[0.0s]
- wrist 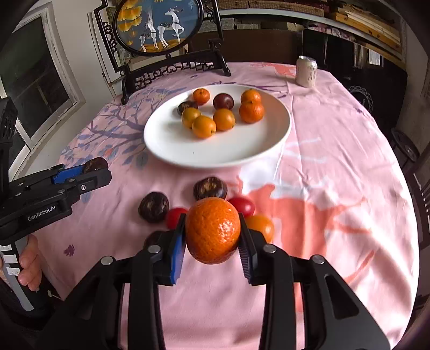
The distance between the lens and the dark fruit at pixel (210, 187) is 7.7 in.
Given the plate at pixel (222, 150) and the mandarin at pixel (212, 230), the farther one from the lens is the plate.
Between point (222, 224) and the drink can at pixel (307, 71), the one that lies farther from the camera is the drink can at pixel (307, 71).
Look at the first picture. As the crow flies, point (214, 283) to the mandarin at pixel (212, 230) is 3.8 in.
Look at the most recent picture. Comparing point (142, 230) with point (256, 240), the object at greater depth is point (142, 230).
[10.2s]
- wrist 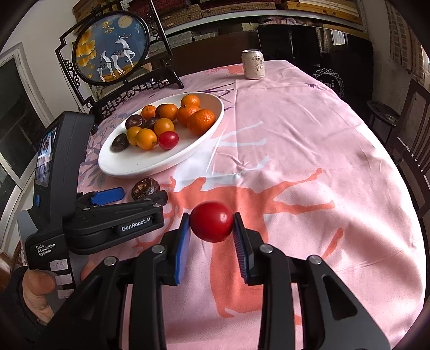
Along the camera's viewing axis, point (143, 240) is 6.7 in out.
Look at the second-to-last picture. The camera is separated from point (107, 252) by 6.8 in.
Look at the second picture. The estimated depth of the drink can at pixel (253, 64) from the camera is 15.1 in.
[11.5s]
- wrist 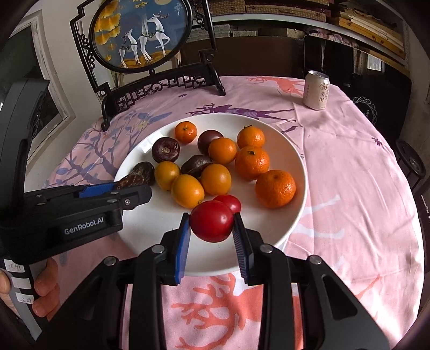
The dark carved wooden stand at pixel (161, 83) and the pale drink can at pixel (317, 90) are 17.1 in apart.
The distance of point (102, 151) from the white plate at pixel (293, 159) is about 16.1 in.
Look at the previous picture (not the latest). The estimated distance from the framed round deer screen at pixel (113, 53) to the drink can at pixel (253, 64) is 19.3 in.
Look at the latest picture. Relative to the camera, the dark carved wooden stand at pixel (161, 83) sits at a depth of 17.2 in.
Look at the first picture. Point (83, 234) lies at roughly 7.6 in from the camera.
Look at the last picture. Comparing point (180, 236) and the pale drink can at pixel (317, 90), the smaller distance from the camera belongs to point (180, 236).
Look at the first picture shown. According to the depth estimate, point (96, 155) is 12.5 in from the camera.
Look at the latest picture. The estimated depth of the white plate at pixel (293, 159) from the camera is 7.8 in.
